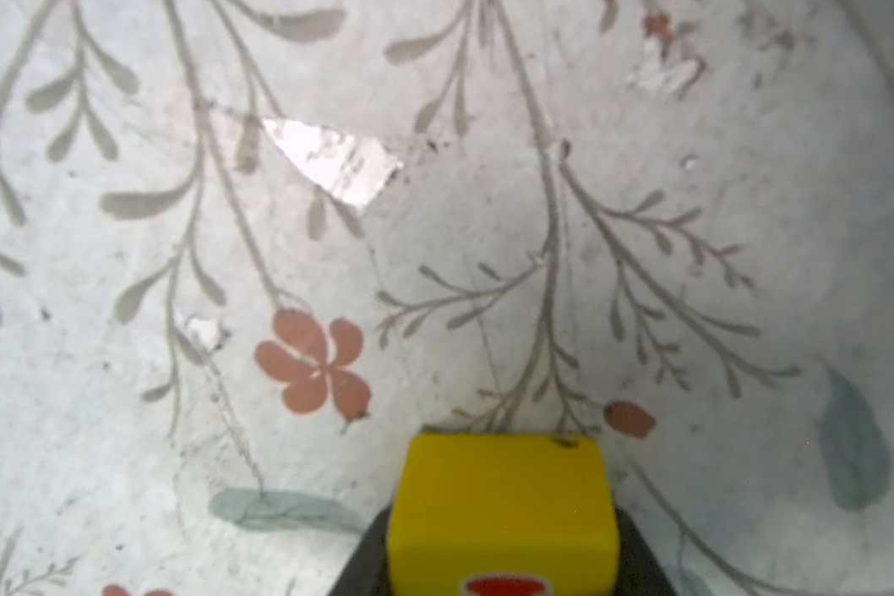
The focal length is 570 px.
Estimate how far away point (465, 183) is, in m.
0.077
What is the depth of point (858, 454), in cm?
8.9
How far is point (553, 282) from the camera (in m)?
0.081
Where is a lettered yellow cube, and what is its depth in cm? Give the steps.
Pixel: (503, 526)
Edges: (389, 565), (617, 568)
Span in pixels = √((617 - 389)² + (568 - 565)²) = 228 px
Real span ≈ 3.0 cm
Distance from the camera = focal length · real span / span in pixels = 570 · 3.0 / 228 = 7.5 cm
